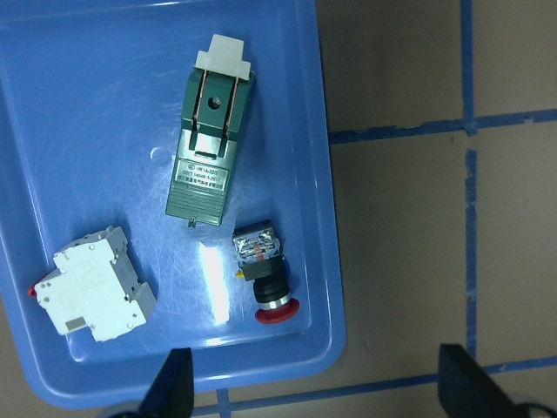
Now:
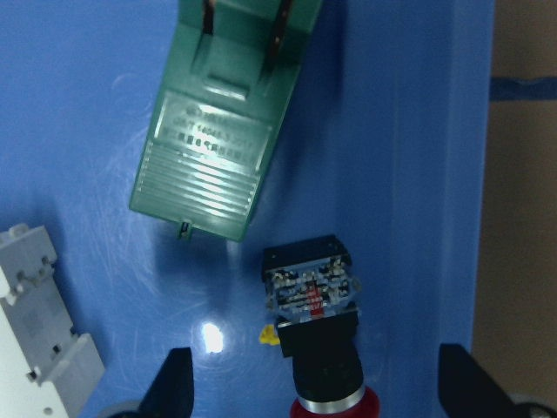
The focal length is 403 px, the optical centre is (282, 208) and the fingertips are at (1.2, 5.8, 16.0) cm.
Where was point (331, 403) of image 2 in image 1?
[273, 302]
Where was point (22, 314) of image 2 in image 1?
[118, 269]
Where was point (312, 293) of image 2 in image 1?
[256, 248]
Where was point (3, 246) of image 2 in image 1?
[107, 236]
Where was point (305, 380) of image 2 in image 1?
[258, 293]
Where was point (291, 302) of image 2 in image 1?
[246, 253]
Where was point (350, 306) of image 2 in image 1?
[275, 253]
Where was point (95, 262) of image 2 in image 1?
[147, 243]
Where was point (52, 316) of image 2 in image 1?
[129, 272]
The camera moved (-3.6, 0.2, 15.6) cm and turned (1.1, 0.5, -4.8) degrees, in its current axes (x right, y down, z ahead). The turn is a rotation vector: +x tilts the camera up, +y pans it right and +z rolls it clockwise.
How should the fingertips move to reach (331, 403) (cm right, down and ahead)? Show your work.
Same point in image 1: (273, 302)
Lens distortion: small
Corrected for the turn = (273, 302) rotated by (-1.1, -0.5, 4.8) degrees = (261, 309)
Shift in y = 309 - 403 = -94 px
Pixels from centre = 309 - 208 = 101 px
Depth = (focal length * move down - pixels from centre * move ahead) / shift = (403 * 0.2 - 101 * 15.6) / (-94) = (80.6 - 1575.6) / (-94) = -1495 / (-94) = 15.9 cm
Right of the camera = (x - centre x) * depth / focal length = (331 - 282) * 15.9 / 403 = 1.9 cm
Down from the camera = (y - centre y) * depth / focal length = (403 - 208) * 15.9 / 403 = 7.7 cm
Offset = (right, down, depth) - fingertips = (1.9, 7.7, 15.9) - (1.2, 5.8, 16.0) = (0.7, 1.9, -0.1) cm
Between the fingers? no
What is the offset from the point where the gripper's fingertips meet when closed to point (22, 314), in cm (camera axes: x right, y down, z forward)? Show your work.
Same point in image 1: (118, 269)
Lens distortion: small
Corrected for the turn = (118, 269) rotated by (-1.1, -0.5, 4.8) degrees = (109, 263)
Shift in x = 109 - 22 = 87 px
Pixels from centre = 109 - 282 = -173 px
Depth = (focal length * move right - pixels from centre * move ahead) / shift = (403 * (-3.6) - (-173) * 15.6) / 87 = (-1450.8 - (-2698.8)) / 87 = 1248 / 87 = 14.3 cm
Right of the camera = (x - centre x) * depth / focal length = (22 - 282) * 14.3 / 403 = -9.2 cm
Down from the camera = (y - centre y) * depth / focal length = (314 - 208) * 14.3 / 403 = 3.8 cm
Offset = (right, down, depth) - fingertips = (-9.2, 3.8, 14.3) - (1.2, 5.8, 16.0) = (-10.4, -2.0, -1.7) cm
Between the fingers? no
